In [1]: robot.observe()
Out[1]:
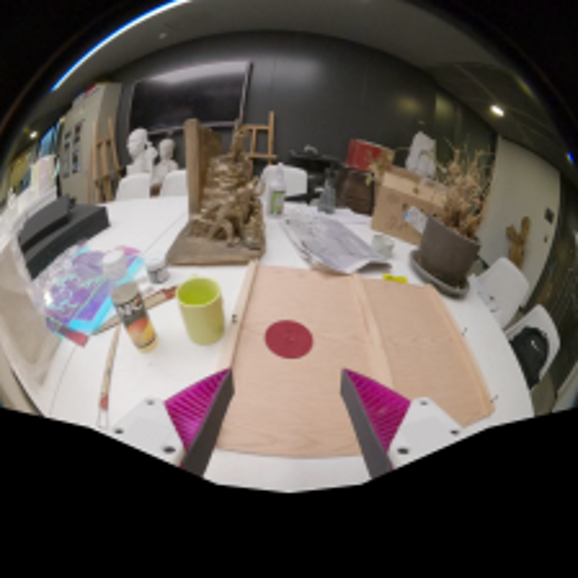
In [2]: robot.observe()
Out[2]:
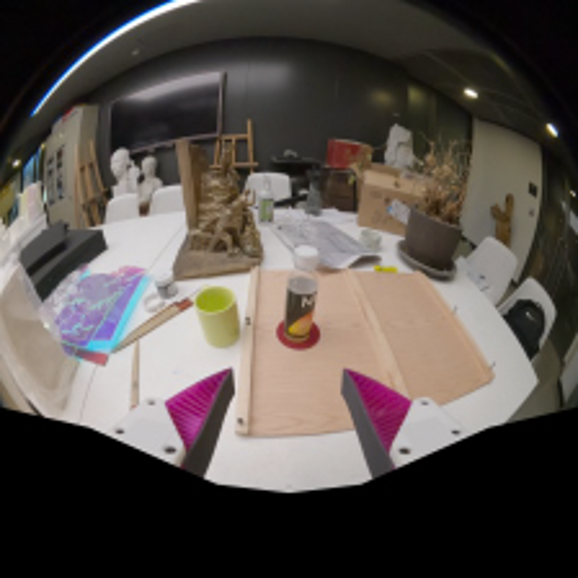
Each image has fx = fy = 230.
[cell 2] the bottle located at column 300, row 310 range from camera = 39.9cm
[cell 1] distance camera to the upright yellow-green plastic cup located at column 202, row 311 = 32.7cm
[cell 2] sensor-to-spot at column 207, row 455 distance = 7.8cm
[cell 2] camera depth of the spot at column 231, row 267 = 60.8cm
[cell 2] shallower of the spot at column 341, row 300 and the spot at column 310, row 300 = the spot at column 310, row 300
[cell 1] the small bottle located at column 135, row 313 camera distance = 28.7cm
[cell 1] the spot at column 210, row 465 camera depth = 21.2cm
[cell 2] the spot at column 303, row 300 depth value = 38.7cm
